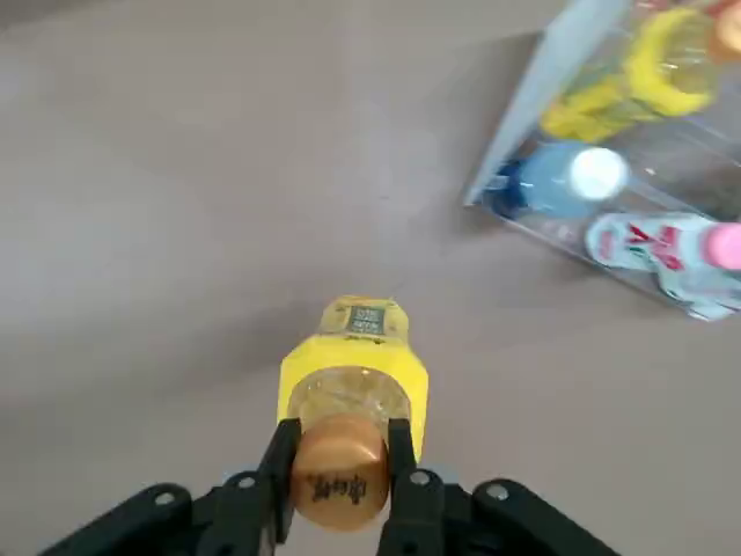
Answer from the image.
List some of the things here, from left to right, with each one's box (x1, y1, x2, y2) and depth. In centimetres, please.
- clear plastic bin: [468, 12, 741, 321]; 54.5 cm
- blue bottle: [487, 141, 630, 219]; 35.9 cm
- bottle with pink cap: [585, 213, 741, 310]; 40.4 cm

